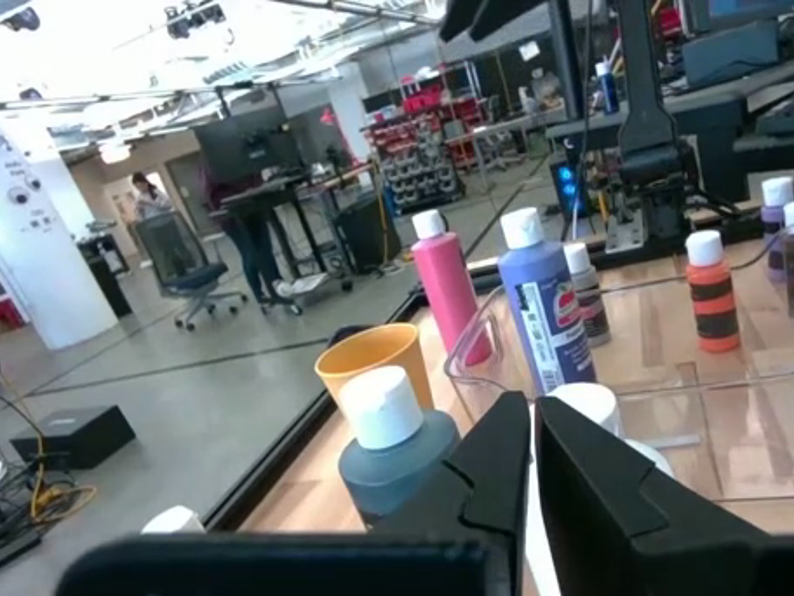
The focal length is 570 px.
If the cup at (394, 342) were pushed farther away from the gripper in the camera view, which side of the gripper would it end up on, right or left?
left
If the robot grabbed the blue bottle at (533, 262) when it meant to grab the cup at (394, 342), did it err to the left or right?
right
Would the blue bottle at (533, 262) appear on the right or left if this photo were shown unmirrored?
right
